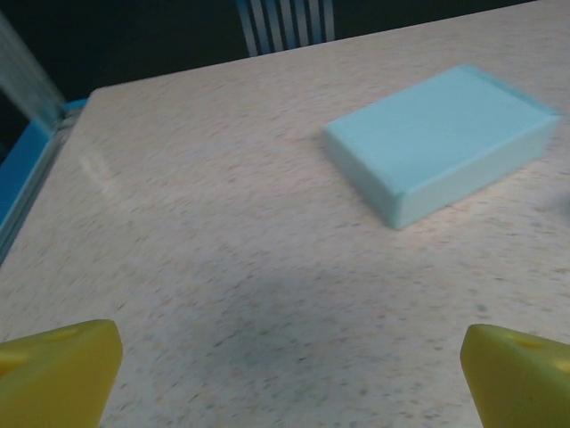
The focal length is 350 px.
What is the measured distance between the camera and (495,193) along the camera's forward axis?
28.0 cm

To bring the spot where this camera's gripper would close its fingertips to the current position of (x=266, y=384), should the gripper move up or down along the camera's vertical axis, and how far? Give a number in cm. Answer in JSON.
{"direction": "down", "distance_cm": 7.4}

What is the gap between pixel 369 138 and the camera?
282 millimetres

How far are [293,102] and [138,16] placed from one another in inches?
9.52

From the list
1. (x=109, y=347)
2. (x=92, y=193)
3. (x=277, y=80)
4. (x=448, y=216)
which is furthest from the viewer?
(x=277, y=80)

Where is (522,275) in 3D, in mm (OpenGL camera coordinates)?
(162, -42, -234)

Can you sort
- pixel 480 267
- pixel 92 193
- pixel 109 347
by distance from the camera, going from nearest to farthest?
pixel 109 347 → pixel 480 267 → pixel 92 193

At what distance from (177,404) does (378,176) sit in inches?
8.13

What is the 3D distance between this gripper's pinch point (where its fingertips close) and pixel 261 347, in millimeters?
152

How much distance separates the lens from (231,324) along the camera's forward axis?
247 millimetres

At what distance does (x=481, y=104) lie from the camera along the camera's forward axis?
0.285m

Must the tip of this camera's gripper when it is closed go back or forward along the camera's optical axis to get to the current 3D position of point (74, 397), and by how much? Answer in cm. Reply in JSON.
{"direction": "back", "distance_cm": 1.7}

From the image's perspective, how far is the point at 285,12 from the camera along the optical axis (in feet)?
1.495

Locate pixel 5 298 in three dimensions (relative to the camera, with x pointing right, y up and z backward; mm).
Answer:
(-241, -73, -296)

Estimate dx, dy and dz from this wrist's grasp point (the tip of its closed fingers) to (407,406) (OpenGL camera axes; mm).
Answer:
(69, -76, -105)

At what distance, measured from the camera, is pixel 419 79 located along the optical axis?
0.393 metres

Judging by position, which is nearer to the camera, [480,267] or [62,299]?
[480,267]

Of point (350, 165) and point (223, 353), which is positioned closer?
point (223, 353)

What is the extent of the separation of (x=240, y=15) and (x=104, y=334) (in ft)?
1.542

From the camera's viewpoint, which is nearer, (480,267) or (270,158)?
(480,267)

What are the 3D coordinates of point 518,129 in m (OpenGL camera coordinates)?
(0.178, 0.064, -0.261)

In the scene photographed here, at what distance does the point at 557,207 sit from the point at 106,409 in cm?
35.3

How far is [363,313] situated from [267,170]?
168 mm

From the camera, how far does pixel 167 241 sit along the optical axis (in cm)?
30.6

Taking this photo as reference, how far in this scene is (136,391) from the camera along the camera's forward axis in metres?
0.228

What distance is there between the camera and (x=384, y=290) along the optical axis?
0.244m

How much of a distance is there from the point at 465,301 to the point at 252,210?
0.181 meters
